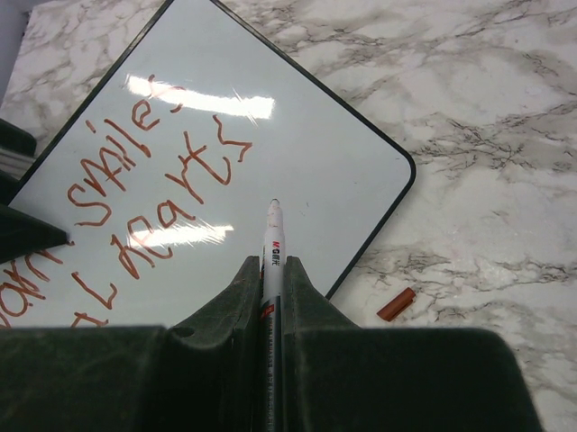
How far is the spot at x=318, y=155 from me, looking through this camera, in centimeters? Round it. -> 35 cm
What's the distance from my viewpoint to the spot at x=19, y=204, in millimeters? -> 322 mm
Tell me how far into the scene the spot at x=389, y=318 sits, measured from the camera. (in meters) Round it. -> 0.35 m
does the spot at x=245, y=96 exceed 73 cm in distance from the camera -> No
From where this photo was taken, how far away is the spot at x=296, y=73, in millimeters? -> 350 mm
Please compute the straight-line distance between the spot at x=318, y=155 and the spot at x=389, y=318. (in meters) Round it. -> 0.18 m
